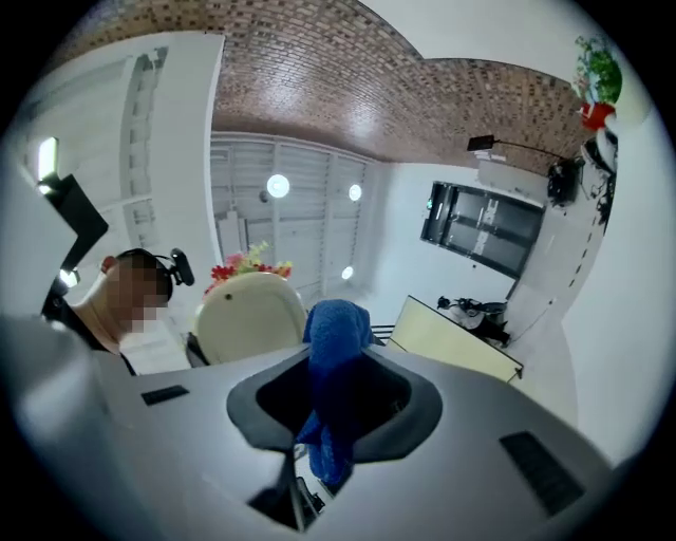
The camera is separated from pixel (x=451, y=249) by 4.3 m.
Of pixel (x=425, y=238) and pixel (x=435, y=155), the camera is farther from pixel (x=425, y=238).
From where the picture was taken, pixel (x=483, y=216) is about 3.4 m away.
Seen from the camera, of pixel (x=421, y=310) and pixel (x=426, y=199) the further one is pixel (x=426, y=199).
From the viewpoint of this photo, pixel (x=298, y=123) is 2.5 m away.
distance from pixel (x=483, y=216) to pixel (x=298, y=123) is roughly 5.1 m
